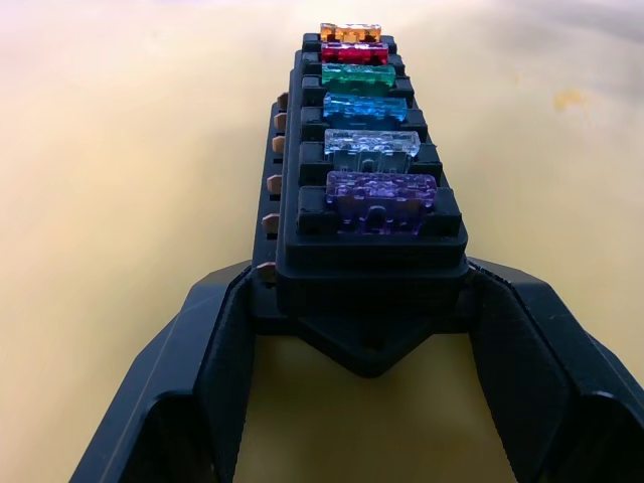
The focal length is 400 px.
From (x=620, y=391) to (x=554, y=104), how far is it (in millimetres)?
157

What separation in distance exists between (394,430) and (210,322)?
0.046 metres

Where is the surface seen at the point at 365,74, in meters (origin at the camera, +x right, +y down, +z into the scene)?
(0.013, -0.049, 0.117)

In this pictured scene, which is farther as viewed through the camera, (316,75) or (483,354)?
(316,75)

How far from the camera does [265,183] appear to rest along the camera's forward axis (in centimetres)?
11.4

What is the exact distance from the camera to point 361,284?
7.8 cm

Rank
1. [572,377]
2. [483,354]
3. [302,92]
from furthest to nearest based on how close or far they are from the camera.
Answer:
[302,92] > [483,354] > [572,377]

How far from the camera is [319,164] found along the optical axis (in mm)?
90

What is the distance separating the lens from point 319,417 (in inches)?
3.29

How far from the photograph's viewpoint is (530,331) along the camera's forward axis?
0.065 m

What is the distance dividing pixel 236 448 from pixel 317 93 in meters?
0.093

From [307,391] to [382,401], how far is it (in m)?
0.017

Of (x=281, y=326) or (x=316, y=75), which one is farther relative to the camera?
(x=316, y=75)

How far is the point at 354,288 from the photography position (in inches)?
3.07

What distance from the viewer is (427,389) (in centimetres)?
8.7

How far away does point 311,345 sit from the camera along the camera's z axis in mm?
85

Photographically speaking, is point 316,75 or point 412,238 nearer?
point 412,238

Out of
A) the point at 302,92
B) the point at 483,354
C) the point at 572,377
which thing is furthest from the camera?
the point at 302,92

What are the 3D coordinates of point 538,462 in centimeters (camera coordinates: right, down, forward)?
(3.5, 3.6, 6.3)

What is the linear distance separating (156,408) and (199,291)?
0.024 m

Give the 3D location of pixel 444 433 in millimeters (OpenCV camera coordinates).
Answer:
(26, 40, 82)

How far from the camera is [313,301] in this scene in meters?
0.079
